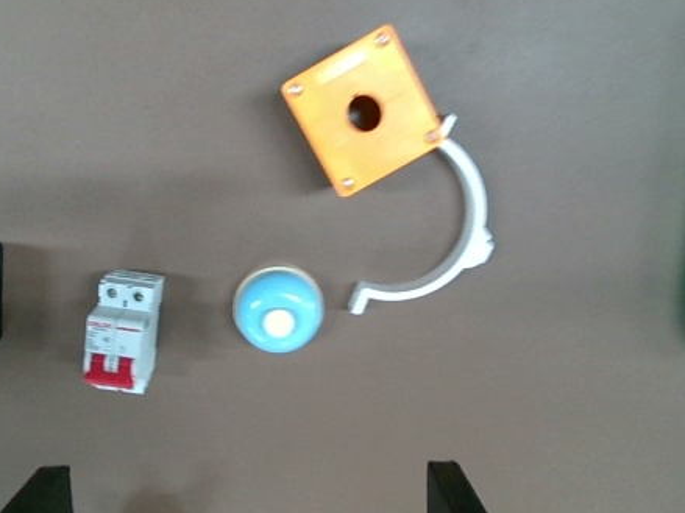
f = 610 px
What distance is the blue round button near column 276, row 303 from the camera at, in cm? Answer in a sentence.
From where the picture was taken, the blue round button near column 276, row 303 is about 41.0 cm away.
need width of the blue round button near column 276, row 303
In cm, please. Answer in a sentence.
Width-wise, the blue round button near column 276, row 303 comes in at 6.1 cm.
